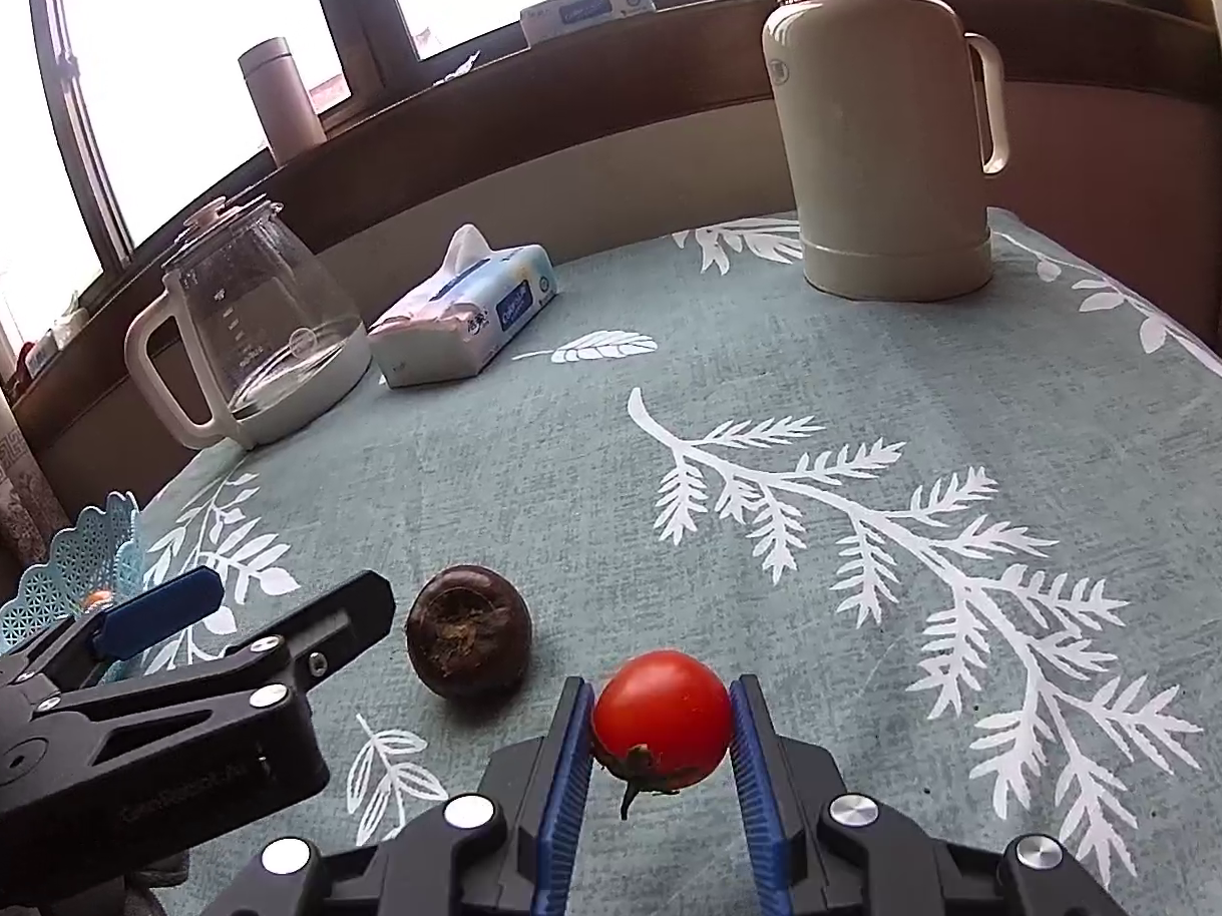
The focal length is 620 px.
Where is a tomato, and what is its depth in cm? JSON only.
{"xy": [664, 719], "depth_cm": 10.8}
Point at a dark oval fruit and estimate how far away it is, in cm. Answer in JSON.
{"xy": [468, 628], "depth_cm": 18.2}
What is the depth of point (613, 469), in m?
0.26
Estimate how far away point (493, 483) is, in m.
0.27
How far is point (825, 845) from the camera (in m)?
0.07
